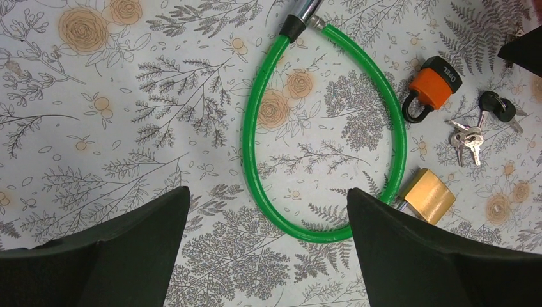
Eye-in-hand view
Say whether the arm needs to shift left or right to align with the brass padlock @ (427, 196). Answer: Right
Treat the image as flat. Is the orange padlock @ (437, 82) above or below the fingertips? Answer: Above
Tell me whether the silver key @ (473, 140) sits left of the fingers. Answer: No
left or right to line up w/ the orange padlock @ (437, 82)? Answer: Right
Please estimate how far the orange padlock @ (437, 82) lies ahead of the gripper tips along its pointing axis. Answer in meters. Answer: 0.170 meters
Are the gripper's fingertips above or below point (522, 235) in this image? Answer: Above
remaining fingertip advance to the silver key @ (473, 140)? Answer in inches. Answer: 5.7 inches
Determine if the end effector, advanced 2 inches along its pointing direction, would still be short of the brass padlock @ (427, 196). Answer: Yes
